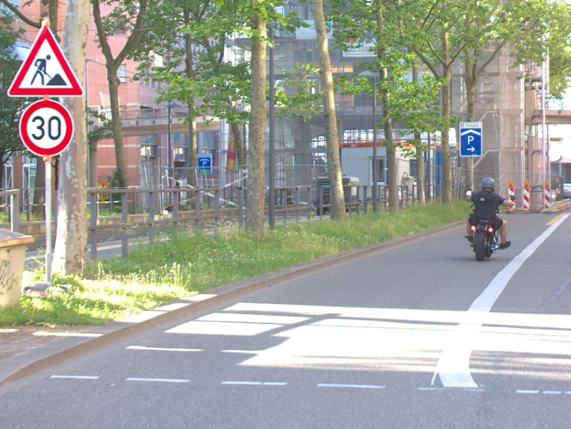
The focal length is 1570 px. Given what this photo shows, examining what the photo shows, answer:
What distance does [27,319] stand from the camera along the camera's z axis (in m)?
14.9

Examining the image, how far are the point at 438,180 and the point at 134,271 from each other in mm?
47630

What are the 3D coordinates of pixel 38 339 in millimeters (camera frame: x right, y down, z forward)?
(-2186, 1104, 14010)

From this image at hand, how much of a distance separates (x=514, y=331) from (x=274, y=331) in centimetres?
250

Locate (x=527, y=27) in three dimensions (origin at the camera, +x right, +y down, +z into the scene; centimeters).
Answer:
(1154, -885, 7437)

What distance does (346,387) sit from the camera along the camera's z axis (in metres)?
11.7

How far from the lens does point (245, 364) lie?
12954mm

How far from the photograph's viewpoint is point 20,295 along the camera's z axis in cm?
1535

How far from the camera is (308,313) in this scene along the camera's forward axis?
1802cm

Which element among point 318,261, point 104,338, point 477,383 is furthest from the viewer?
point 318,261

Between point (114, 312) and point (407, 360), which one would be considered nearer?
point (407, 360)

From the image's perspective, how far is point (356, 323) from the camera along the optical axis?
16.8 meters

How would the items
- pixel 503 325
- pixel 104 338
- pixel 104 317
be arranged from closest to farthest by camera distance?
pixel 104 338, pixel 104 317, pixel 503 325

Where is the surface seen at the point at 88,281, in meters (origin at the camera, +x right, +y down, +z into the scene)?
(-2.31, 0.78, 18.59)

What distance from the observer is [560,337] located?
15614 millimetres

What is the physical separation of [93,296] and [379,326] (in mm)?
3112

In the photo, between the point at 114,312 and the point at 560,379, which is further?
the point at 114,312

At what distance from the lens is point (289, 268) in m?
24.4

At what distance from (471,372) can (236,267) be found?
10.9m

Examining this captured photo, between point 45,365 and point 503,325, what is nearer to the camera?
point 45,365

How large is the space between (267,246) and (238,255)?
3.99m

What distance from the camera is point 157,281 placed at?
20.3 metres

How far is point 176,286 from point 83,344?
5.79m
